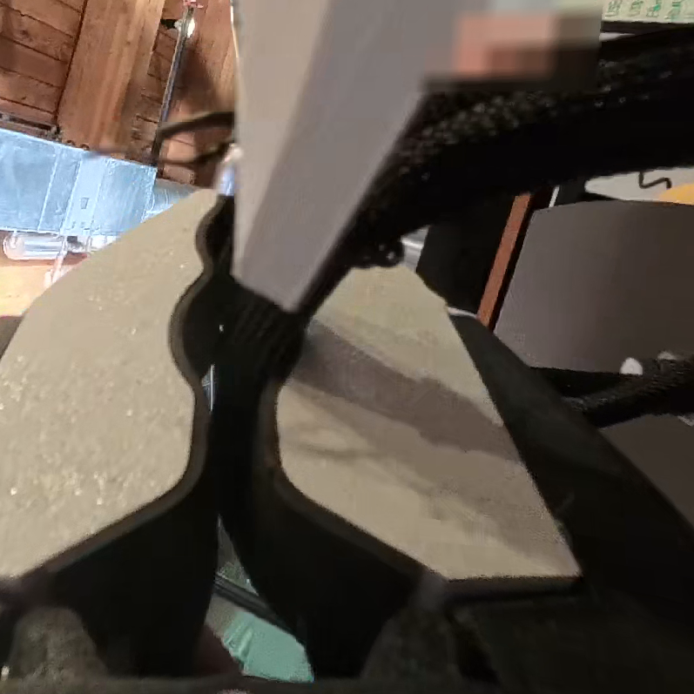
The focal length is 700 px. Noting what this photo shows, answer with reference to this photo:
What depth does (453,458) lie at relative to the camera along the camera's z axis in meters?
0.079

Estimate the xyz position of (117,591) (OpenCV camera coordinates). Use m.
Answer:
(-0.023, 0.023, 0.069)

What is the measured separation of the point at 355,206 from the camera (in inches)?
2.19

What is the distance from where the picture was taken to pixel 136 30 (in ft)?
10.100

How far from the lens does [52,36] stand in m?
3.017

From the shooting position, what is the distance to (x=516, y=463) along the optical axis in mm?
80

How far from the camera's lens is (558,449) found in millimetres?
82

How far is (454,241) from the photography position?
1.913m

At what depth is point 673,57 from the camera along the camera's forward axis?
0.066m

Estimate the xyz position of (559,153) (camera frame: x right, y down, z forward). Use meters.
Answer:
(0.019, -0.019, 0.069)

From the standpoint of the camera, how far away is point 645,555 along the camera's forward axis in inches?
2.88
